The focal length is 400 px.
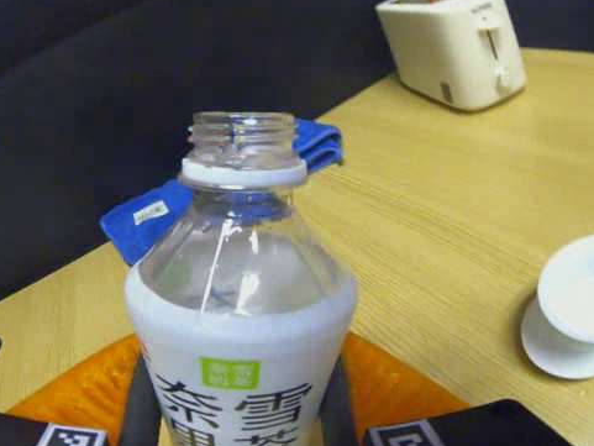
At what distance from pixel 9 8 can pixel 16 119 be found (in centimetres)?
15.2

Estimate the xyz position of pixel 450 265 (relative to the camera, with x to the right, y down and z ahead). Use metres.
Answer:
(0.118, 0.040, 0.289)

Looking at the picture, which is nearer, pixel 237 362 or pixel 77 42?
pixel 237 362

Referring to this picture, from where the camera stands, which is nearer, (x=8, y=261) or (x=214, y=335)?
(x=214, y=335)

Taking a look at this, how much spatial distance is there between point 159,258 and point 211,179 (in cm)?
2.7

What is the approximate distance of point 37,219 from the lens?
44.0cm

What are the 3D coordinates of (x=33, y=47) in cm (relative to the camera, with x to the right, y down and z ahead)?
(-29.0, -21.5, 32.5)

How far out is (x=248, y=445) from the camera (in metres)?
0.106

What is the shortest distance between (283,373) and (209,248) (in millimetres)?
40

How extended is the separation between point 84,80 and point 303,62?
0.301m

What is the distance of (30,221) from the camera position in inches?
17.18

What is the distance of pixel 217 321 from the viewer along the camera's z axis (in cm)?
8.3

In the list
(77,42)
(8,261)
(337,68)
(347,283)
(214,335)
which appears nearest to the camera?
(214,335)

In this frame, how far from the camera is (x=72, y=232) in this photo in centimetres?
47.3

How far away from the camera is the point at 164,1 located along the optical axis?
0.378 metres

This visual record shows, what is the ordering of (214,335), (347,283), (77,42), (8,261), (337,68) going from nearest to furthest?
1. (214,335)
2. (347,283)
3. (77,42)
4. (8,261)
5. (337,68)

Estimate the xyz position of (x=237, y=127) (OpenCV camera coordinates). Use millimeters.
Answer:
(-14, -26, 91)

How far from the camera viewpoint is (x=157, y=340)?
0.287ft

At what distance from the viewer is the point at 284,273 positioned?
0.094 metres

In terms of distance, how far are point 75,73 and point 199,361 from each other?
0.431 meters

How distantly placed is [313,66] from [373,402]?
529 mm

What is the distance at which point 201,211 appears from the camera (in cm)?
9.6

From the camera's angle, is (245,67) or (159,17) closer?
(159,17)
